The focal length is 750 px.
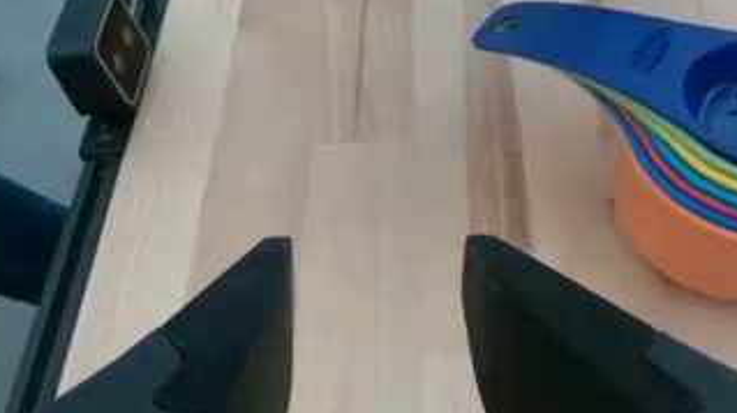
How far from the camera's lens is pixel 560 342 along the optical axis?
76mm

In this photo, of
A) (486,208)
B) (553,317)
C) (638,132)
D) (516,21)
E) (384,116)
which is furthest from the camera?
(384,116)

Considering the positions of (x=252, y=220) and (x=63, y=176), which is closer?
(x=252, y=220)

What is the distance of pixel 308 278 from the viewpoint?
12.13 inches

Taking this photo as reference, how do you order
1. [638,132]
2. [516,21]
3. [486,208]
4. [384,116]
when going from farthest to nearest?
[384,116]
[486,208]
[516,21]
[638,132]

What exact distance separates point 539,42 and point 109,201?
0.202m

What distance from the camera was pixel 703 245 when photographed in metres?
0.258

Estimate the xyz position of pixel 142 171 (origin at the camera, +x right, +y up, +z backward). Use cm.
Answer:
(-10.8, 1.6, -34.7)

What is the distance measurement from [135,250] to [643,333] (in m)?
0.279

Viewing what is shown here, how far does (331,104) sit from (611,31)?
137mm

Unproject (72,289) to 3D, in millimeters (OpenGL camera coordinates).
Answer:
(-128, -36, -318)

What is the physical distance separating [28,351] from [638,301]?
0.241 metres

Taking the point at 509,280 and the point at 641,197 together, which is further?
the point at 641,197

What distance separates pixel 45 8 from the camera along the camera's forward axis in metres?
1.799

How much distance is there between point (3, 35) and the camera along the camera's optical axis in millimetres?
1762

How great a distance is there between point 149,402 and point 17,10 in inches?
79.65

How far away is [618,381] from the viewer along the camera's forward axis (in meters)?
0.068

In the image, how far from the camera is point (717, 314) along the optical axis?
0.931 feet

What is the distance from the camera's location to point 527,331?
8.4 cm

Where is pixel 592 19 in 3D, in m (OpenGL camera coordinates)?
(0.081, 0.068, -0.275)

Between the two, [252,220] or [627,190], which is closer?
[627,190]

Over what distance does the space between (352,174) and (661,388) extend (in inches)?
10.67

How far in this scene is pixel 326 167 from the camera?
338mm
